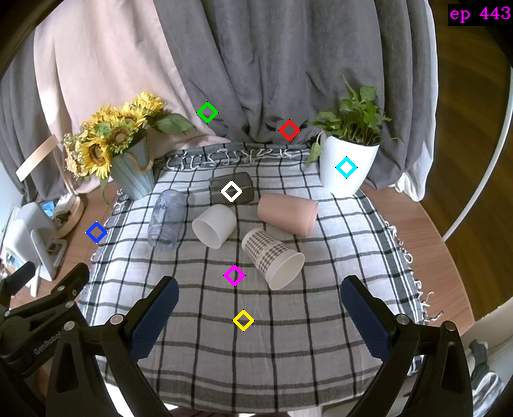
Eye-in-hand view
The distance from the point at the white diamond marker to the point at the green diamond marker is twelve inches.
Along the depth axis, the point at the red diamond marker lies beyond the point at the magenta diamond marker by six inches.
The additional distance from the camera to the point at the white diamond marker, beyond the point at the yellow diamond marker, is five inches.
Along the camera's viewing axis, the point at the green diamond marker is twenty inches out.
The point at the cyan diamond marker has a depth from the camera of fifteen inches.
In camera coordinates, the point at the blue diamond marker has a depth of sixteen inches.
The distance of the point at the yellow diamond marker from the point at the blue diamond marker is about eighteen inches.
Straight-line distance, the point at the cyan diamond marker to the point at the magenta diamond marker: twelve inches.
